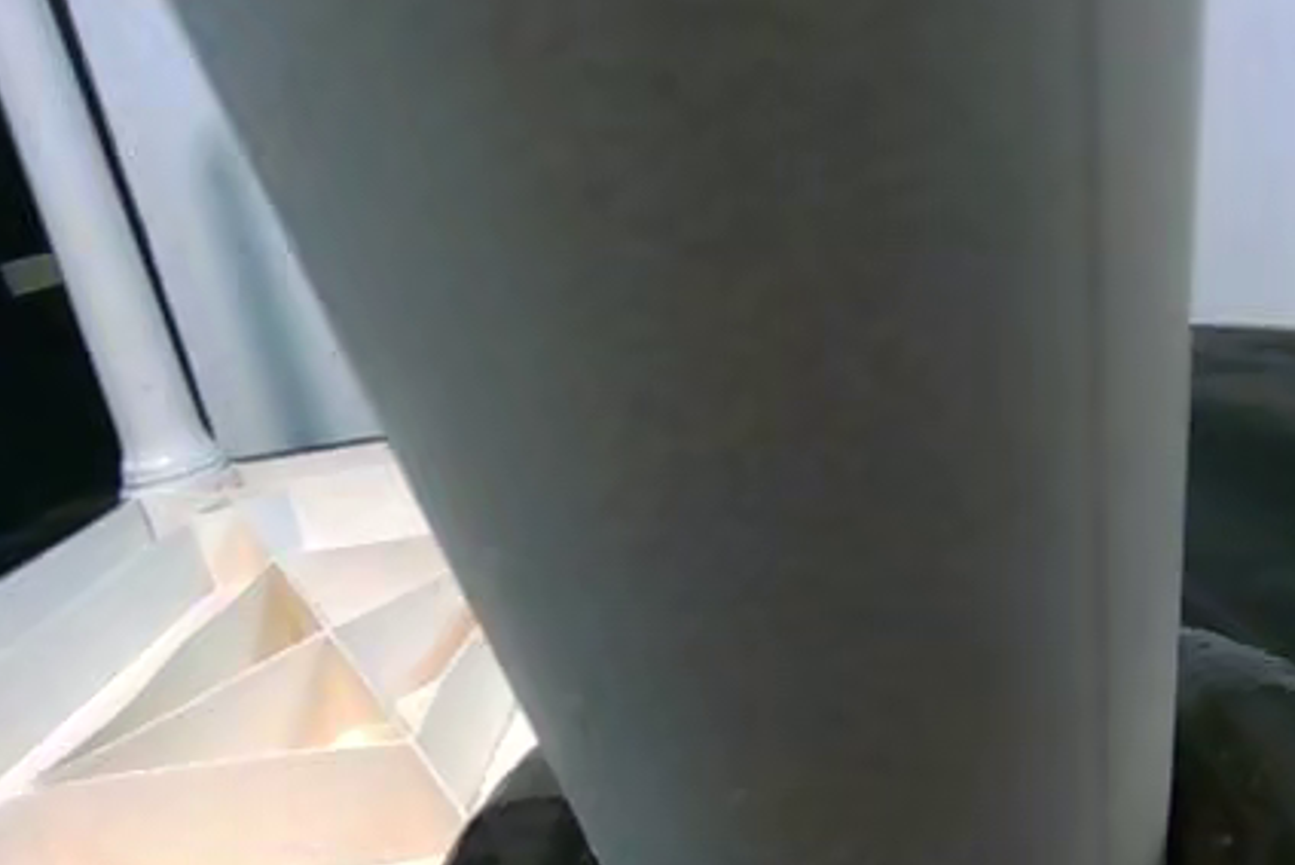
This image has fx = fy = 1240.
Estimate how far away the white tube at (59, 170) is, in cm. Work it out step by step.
Physical span ≈ 3.2 cm
Endpoints: (28, 181), (103, 155)
Span in pixels = √((103 − 28)² + (181 − 155)²) = 79 px
Distance from the camera = focal length × physical span ÷ span in pixels = 1240 × 3.2 ÷ 79 = 50.2 cm
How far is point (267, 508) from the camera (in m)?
0.527
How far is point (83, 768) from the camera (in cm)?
32.6
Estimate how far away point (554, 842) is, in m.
0.068
